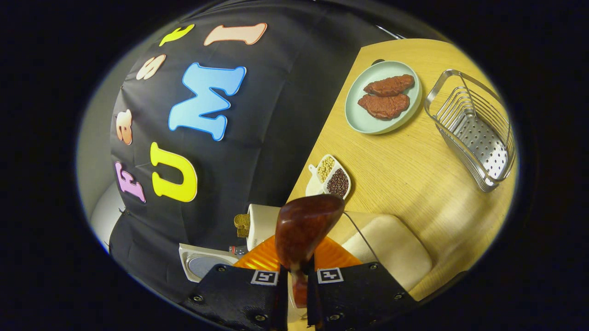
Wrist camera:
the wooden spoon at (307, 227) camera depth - 0.07 metres
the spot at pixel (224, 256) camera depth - 0.35 metres
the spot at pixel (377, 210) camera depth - 0.22 metres
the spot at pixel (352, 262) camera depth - 0.08 metres
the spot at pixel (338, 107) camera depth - 0.41 metres
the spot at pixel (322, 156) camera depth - 0.45 metres
